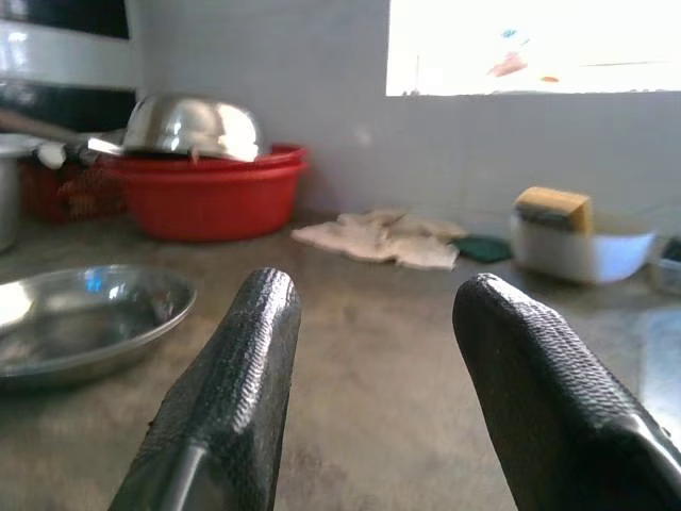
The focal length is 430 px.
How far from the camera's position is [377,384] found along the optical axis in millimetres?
272

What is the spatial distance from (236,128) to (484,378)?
545 mm

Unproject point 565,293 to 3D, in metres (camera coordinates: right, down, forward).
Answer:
(0.215, 0.040, 0.413)

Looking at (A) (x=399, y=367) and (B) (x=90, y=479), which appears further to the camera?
(A) (x=399, y=367)

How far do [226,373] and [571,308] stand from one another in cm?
39.0

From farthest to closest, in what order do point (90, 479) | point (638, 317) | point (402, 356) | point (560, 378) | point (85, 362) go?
point (638, 317), point (402, 356), point (85, 362), point (90, 479), point (560, 378)

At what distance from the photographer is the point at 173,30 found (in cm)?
88.4

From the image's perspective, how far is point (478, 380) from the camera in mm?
90

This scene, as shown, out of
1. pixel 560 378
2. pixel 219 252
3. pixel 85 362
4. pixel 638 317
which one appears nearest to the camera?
pixel 560 378

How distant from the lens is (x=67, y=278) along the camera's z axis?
350mm

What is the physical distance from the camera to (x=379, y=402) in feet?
0.84

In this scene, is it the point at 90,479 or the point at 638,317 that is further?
the point at 638,317

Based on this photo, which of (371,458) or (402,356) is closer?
(371,458)

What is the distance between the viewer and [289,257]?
527mm

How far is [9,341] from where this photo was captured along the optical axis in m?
0.31

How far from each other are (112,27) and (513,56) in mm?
784

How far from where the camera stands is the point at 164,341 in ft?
1.03

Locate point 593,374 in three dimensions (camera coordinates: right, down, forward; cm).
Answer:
(3.6, 1.8, 6.1)

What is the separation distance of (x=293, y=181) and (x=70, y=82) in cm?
57.6

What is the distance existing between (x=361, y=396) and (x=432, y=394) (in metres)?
0.04

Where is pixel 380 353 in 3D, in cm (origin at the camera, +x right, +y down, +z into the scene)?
(2.8, 7.3, 31.0)

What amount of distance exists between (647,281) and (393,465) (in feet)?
1.21

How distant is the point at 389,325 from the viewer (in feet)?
1.15
